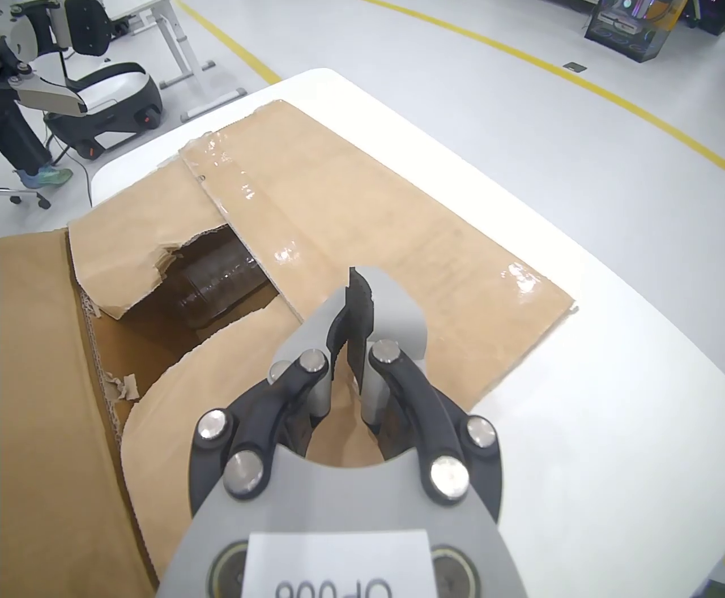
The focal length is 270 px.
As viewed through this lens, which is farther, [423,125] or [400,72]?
[400,72]

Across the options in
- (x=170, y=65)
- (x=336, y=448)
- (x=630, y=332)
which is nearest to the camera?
(x=336, y=448)

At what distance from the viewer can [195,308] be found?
310 mm

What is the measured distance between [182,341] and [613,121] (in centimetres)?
210.6

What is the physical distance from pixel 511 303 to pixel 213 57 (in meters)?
3.08

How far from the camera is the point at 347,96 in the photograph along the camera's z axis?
0.55m

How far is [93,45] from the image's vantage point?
0.24m

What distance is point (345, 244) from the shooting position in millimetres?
171

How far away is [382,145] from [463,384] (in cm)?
44.9

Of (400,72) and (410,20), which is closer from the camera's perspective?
(400,72)

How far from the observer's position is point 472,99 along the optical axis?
1490mm

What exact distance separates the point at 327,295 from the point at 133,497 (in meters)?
0.13

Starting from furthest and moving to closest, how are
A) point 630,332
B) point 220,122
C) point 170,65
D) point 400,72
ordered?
point 170,65, point 400,72, point 220,122, point 630,332

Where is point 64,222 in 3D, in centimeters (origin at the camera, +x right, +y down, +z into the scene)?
(-163.1, -38.2, 144.0)

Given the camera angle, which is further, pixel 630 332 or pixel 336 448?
pixel 630 332

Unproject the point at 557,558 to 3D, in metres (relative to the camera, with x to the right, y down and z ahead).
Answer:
(0.169, 0.220, 0.195)

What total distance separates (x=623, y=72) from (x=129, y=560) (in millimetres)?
2760

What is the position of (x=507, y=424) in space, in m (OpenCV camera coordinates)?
(0.147, 0.127, 0.248)

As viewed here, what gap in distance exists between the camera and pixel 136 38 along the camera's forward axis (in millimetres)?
2518

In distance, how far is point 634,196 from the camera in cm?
107.3

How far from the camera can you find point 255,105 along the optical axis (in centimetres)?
58.7

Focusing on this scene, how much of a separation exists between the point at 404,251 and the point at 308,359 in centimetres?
10.0

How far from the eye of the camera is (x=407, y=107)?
1.52 meters
